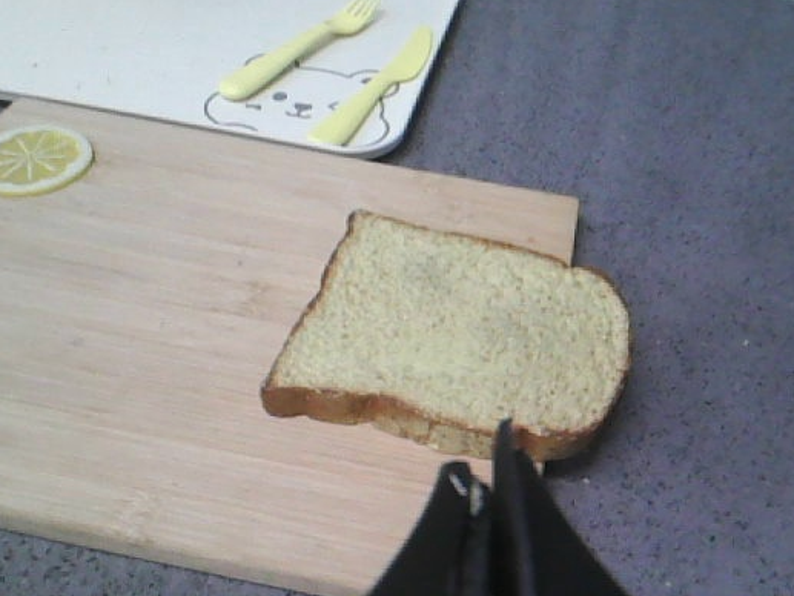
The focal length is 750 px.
(1) A person stands in front of the camera, facing it. Which of their hands, right or left, is nearer to the wooden cutting board @ x=149, y=284? Answer in JSON.
Solution: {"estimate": "right"}
(2) One statement says the wooden cutting board @ x=149, y=284 is right of the image centre; another says it is left. Which should be rejected, the first or the second? Answer in JSON.
Solution: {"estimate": "the first"}
